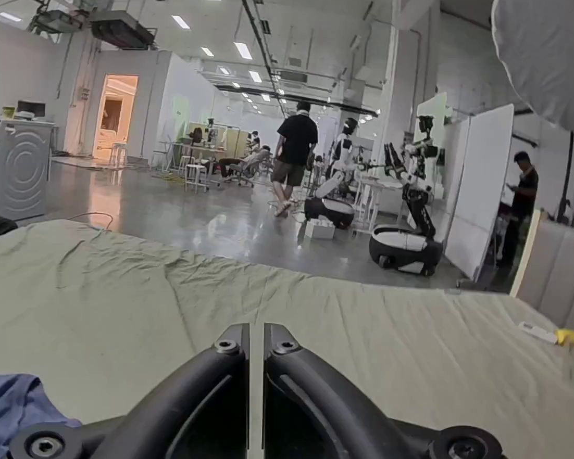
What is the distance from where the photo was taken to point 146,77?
5.986 meters

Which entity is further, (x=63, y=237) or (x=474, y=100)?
(x=474, y=100)

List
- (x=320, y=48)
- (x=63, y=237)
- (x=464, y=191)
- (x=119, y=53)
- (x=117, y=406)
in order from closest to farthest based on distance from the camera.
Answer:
(x=117, y=406) → (x=63, y=237) → (x=464, y=191) → (x=119, y=53) → (x=320, y=48)

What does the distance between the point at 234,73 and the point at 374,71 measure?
3.616 m

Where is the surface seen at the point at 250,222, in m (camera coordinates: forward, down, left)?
(3.756, -0.087, 0.459)

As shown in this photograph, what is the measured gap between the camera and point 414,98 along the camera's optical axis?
5490mm

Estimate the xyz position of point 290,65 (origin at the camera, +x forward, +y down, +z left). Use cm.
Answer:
(715.0, -438.8, -16.7)

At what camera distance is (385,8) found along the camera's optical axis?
497.3cm

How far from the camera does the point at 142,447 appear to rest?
0.159ft

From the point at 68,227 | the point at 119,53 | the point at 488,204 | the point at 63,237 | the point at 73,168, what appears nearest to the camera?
the point at 63,237

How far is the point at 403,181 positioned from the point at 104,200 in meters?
3.507

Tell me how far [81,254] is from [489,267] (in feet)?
14.297

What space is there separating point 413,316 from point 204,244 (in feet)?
7.074

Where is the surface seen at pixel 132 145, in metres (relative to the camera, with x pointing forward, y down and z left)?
(6.306, -1.978, 3.734)

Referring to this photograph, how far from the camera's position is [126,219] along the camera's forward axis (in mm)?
2859

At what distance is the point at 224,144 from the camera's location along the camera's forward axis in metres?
6.525

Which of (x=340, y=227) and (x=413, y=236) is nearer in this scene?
(x=413, y=236)

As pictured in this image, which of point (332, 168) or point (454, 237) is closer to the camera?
point (454, 237)

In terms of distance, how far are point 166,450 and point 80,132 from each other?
8213 millimetres

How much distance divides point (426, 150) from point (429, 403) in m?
2.504

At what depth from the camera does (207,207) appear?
4107 millimetres

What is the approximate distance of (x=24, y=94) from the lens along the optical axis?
4.496 metres

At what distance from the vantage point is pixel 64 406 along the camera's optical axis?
0.967ft
